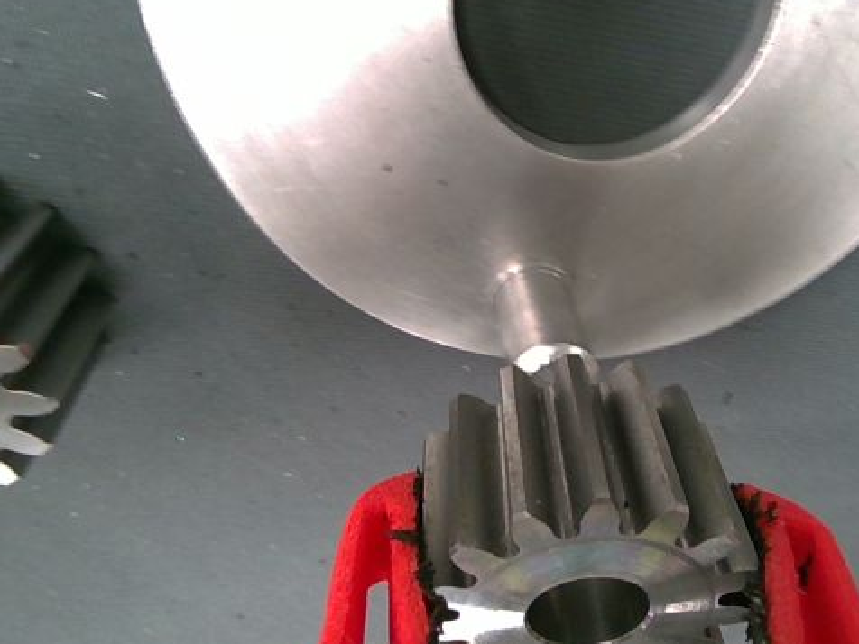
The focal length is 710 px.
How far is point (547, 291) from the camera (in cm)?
12.8
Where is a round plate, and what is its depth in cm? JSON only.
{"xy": [329, 161], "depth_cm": 11.6}
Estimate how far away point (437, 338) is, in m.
0.141
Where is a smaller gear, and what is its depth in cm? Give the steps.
Position in the image: (587, 552)
Opposite edges: (429, 567), (724, 475)
Size in pixels = √((724 - 429)² + (567 - 475)²) = 309 px
True size ≈ 3.7 cm
Distance from the camera = focal length · true size / size in pixels = 710 · 3.7 / 309 = 8.5 cm
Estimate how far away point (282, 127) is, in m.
0.112
